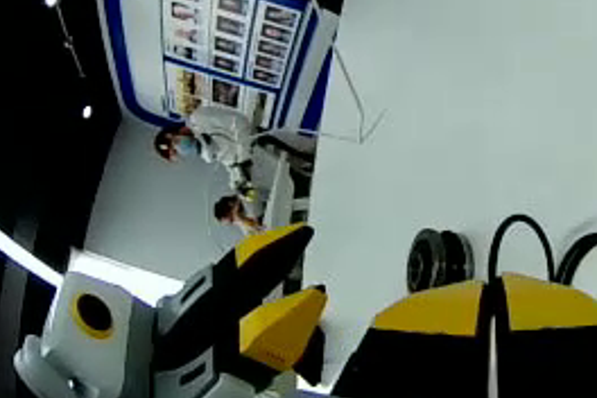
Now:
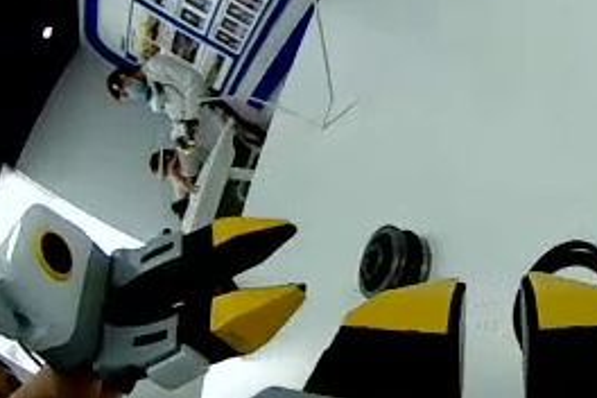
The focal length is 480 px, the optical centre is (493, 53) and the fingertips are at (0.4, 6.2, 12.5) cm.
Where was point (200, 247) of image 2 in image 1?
[227, 273]
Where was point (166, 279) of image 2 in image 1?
[202, 313]
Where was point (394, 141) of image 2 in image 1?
[422, 142]
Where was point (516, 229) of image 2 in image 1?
[547, 219]
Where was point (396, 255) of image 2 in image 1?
[436, 259]
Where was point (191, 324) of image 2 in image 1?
[224, 350]
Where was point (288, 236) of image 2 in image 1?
[307, 240]
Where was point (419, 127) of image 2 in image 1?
[442, 124]
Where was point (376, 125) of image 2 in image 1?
[406, 130]
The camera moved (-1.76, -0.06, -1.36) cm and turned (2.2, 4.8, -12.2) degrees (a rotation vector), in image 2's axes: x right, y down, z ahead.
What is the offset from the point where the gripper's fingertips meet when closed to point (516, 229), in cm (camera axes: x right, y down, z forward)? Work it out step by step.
Same point in image 1: (547, 219)
Lens distortion: small
Without the rotation = (547, 219) rotated by (-2.2, -4.8, 12.2) degrees = (469, 243)
Shift in x = 469 - 516 = -47 px
Pixels from centre = 469 - 493 = -24 px
Depth = (focal length * move right - pixels from centre * move ahead) / shift = (480 * (-1.76) - (-24) * (-1.36)) / (-47) = (-844.8 - 32.64) / (-47) = -877.44 / (-47) = 18.7 cm
Right of the camera ≈ 1.0 cm
Down from the camera ≈ 7.2 cm
Offset = (right, down, depth) - fingertips = (1.0, 7.2, 18.7) - (0.4, 6.2, 12.5) = (0.6, 1.0, 6.2) cm
Between the fingers? no
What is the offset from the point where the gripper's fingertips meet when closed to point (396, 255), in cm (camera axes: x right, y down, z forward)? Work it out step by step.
Same point in image 1: (436, 259)
Lens distortion: large, but it mostly cancels out here
Without the rotation = (436, 259) rotated by (-2.2, -4.8, 12.2) degrees = (348, 263)
Shift in x = 348 - 396 = -48 px
Pixels from centre = 348 - 493 = -145 px
Depth = (focal length * move right - pixels from centre * move ahead) / shift = (480 * (-1.76) - (-145) * (-1.36)) / (-48) = (-844.8 - 197.2) / (-48) = -1042 / (-48) = 21.7 cm
Right of the camera ≈ -4.7 cm
Down from the camera ≈ 9.9 cm
Offset = (right, down, depth) - fingertips = (-4.7, 9.9, 21.7) - (0.4, 6.2, 12.5) = (-5.1, 3.7, 9.2) cm
Between the fingers? no
